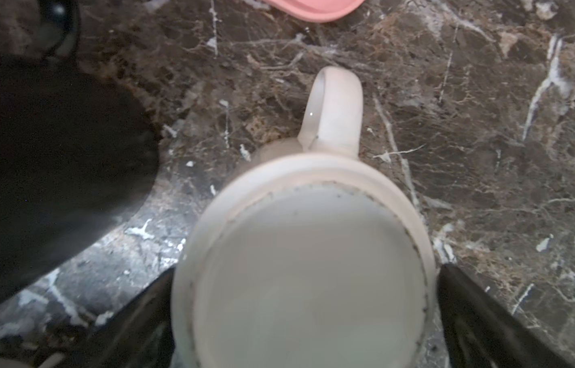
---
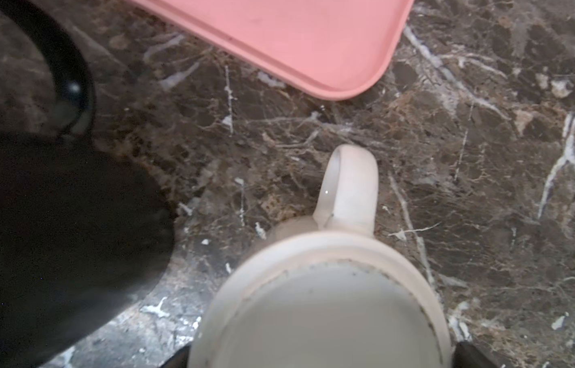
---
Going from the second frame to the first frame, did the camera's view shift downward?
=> Yes
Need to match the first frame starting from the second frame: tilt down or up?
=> Down
